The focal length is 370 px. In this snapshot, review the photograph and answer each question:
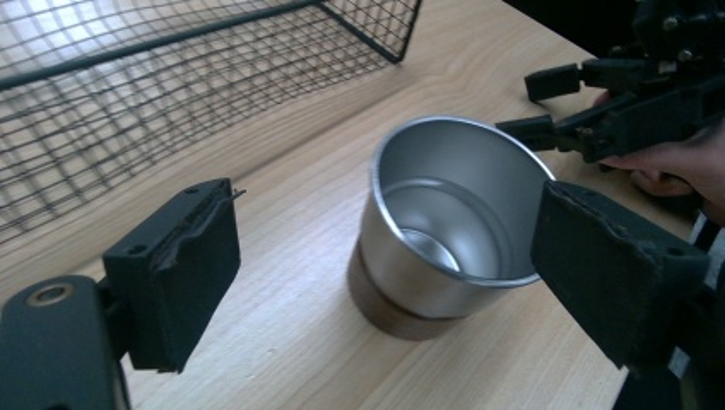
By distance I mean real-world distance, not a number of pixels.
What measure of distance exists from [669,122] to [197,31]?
259 millimetres

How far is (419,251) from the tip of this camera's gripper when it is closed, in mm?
18

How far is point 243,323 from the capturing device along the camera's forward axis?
179 mm

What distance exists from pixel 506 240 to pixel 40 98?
0.956ft

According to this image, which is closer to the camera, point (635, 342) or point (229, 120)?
point (635, 342)

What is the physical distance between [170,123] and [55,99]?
72 mm

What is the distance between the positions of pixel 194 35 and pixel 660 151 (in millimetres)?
272

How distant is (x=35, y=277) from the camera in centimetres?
17.3

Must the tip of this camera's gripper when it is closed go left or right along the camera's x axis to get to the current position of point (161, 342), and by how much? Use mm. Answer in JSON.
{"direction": "left", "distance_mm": 47}

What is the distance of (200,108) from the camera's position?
0.825 ft

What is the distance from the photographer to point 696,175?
23.4 cm

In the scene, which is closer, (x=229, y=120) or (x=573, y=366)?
(x=573, y=366)

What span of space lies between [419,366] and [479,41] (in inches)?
12.82

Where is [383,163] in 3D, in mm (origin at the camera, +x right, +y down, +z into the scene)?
(9, -18, 155)

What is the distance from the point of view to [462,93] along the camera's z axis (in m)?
0.319

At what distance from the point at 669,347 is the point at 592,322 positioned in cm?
1.3

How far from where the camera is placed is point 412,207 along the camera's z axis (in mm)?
204

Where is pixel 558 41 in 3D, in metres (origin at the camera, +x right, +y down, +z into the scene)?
(0.217, -0.182, 0.409)

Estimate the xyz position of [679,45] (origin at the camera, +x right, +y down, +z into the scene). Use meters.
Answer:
(0.174, -0.088, 0.202)

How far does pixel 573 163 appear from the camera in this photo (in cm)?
29.2

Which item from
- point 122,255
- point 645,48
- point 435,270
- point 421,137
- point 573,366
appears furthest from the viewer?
point 645,48

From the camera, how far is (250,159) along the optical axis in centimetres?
23.6

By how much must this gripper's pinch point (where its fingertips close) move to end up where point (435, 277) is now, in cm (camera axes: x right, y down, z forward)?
(1.4, 2.2, 1.2)

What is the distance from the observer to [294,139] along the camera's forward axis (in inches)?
9.93

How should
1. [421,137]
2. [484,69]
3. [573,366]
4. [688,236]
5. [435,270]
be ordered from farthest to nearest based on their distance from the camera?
[484,69]
[688,236]
[573,366]
[421,137]
[435,270]

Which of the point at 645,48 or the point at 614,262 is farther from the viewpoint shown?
the point at 645,48

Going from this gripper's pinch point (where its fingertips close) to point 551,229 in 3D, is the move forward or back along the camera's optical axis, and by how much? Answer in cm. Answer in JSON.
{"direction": "back", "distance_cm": 2.0}
